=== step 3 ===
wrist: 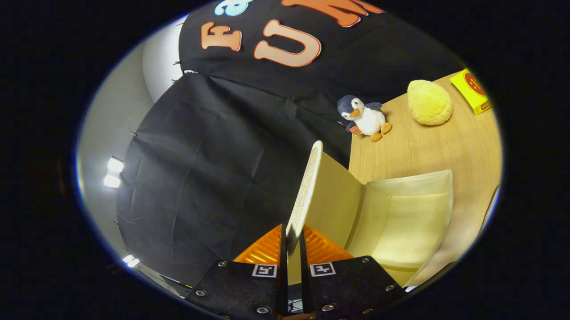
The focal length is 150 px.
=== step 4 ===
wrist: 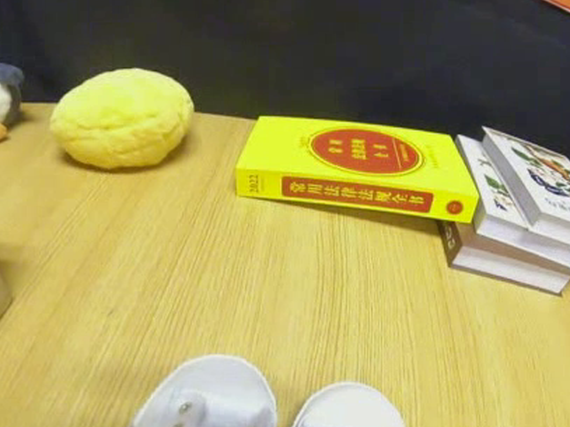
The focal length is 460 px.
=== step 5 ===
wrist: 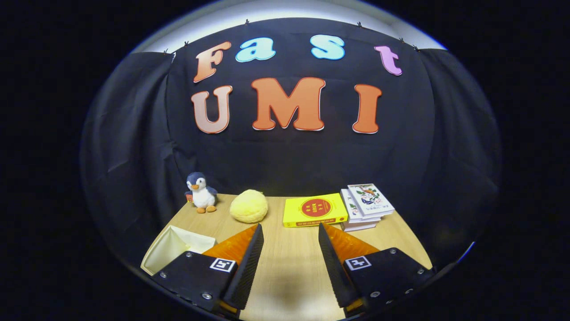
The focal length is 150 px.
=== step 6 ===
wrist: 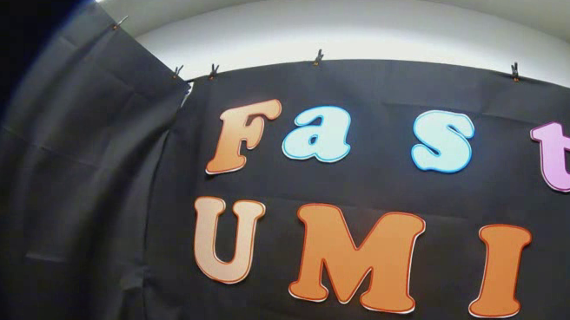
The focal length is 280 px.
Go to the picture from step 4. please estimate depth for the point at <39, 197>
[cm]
46.2 cm
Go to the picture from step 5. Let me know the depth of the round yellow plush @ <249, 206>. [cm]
54.0 cm
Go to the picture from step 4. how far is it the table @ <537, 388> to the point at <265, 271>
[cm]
26.0 cm
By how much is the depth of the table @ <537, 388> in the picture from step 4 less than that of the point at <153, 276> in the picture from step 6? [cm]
68.7 cm
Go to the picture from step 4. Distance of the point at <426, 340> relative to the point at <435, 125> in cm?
46.7 cm
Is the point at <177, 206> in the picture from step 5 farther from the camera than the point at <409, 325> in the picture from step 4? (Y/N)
Y
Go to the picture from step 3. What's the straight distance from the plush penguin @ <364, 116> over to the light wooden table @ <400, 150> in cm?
19.1 cm
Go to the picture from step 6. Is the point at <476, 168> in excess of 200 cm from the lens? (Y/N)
N
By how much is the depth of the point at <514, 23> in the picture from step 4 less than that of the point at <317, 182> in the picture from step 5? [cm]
22.0 cm
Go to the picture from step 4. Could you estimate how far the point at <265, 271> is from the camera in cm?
39.2 cm
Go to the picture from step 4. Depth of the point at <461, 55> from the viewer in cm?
62.7 cm
